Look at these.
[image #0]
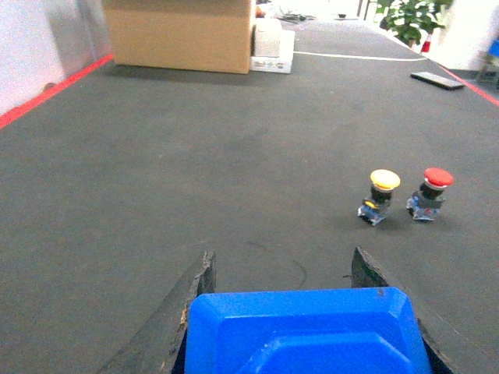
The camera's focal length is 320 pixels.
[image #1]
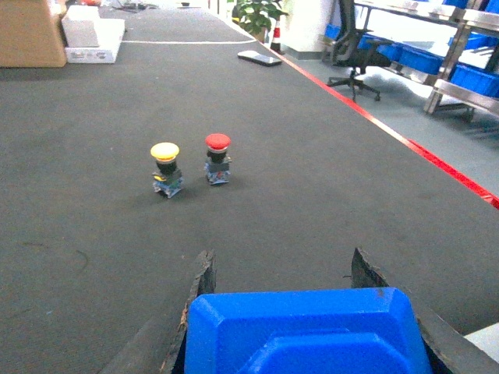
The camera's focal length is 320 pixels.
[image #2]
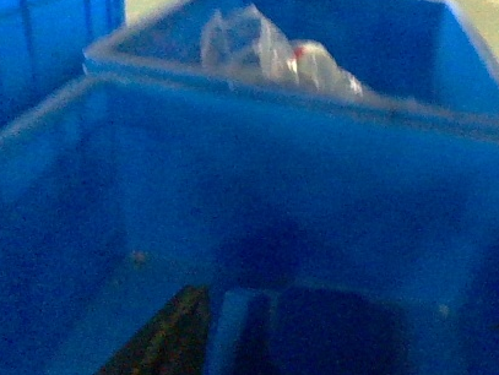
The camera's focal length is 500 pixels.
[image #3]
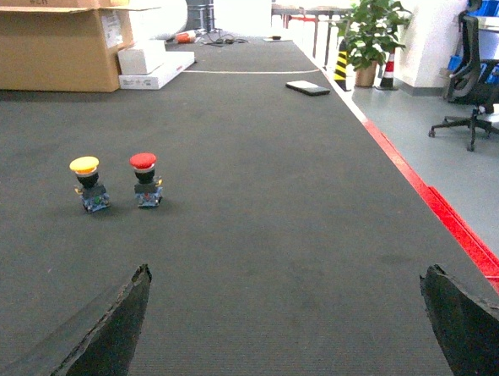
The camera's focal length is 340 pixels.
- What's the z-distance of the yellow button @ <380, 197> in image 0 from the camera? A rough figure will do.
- About 452 mm.
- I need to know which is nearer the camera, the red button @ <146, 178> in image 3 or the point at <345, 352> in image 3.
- The point at <345, 352> in image 3.
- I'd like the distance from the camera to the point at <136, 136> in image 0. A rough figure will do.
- About 676 mm.
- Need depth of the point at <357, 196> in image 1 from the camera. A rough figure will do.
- About 534 mm.
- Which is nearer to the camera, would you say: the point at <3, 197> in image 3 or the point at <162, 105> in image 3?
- The point at <3, 197> in image 3.
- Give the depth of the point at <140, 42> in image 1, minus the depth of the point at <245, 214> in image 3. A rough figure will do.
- 778 mm.
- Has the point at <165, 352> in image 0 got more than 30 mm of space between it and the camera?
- Yes.
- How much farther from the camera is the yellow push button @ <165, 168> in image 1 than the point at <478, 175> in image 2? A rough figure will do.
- 124 mm.
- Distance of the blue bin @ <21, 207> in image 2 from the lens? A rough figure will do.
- About 287 mm.
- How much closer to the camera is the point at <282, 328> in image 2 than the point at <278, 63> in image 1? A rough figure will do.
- 797 mm.
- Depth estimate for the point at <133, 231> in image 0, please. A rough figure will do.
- About 450 mm.
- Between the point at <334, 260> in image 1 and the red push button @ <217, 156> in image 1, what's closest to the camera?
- The point at <334, 260> in image 1.
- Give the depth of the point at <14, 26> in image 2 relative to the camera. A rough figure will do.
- About 565 mm.
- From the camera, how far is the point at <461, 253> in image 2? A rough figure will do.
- About 363 mm.
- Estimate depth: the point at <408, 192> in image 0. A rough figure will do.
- About 551 mm.
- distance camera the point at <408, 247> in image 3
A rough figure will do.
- About 446 mm.
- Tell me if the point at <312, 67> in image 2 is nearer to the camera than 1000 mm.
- Yes.
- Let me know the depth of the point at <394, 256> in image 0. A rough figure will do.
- About 429 mm.
